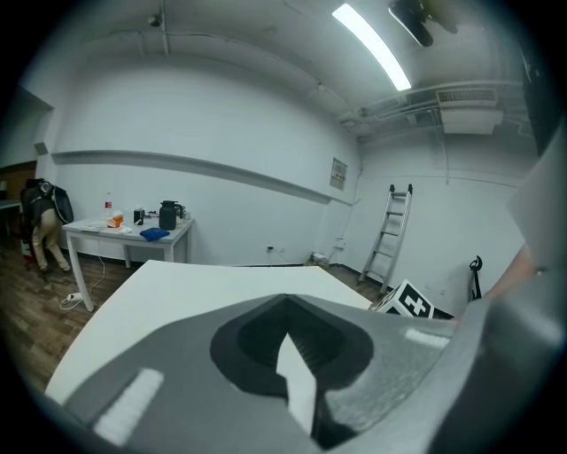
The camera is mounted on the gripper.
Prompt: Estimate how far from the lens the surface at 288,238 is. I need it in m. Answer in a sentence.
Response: The surface at 288,238 appears at a camera distance of 2.16 m.

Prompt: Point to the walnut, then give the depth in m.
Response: The camera can't see the walnut from here.

